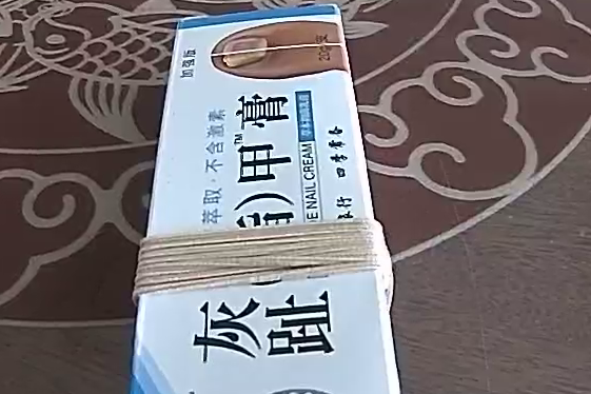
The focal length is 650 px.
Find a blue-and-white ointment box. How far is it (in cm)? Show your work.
Pixel: (279, 358)
Edges: (133, 351), (391, 332)
Span in pixels = √((391 − 133)² + (351 − 332)²) = 259 px
True span ≈ 4.0 cm
Depth = focal length × true span / span in pixels = 650 × 4.0 / 259 = 10.0 cm
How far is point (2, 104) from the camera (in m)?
0.171
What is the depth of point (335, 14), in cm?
15.1
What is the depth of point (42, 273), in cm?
13.7
